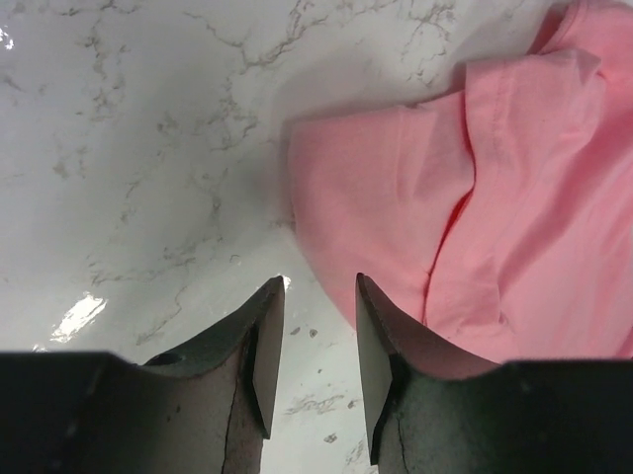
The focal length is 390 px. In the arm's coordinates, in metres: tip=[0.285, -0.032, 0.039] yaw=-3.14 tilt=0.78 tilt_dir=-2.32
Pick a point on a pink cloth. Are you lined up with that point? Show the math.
Pink cloth: pixel (480, 199)
Where the gripper would land if it went straight down: (278, 259)
Offset right in the image ≈ 0.105 m
Offset up in the image ≈ 0.019 m
Image right, in the arm's axes = (cos(yaw), sin(yaw)) = (cos(-3.14), sin(-3.14)) = (-1.000, -0.002)
Image up, in the arm's axes = (-sin(yaw), cos(yaw)) = (0.002, -1.000)
Move = offset right * image right + offset up * image up = 0.105 * (-1.000, -0.002) + 0.019 * (0.002, -1.000) = (-0.105, -0.019) m
Target = tip + move = (0.285, -0.032) + (-0.105, -0.019) = (0.180, -0.051) m
Length of the move = sqrt((-0.105)^2 + (-0.019)^2) = 0.107 m
Lined up (within 0.02 m)? 0.107 >= 0.02, so no
